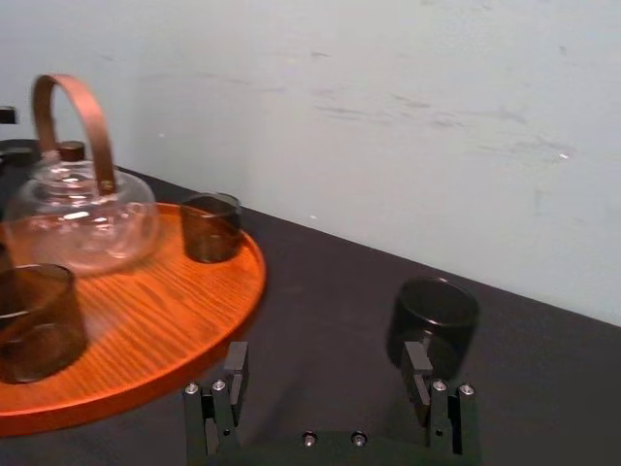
1. Between the tray seen at <195, 292> and the spot at <108, 364>, which is at greater depth? Reply in plain English.
When the tray seen at <195, 292> and the spot at <108, 364> are compared by camera distance, the farther is the tray seen at <195, 292>.
2. Between the spot at <129, 61> and the spot at <165, 210>, which is at greater depth? Reply in plain English.
When the spot at <129, 61> and the spot at <165, 210> are compared by camera distance, the farther is the spot at <129, 61>.
3. Between the spot at <448, 44> and the spot at <313, 107>, which is at greater depth? Reply in plain English.
When the spot at <448, 44> and the spot at <313, 107> are compared by camera distance, the farther is the spot at <313, 107>.
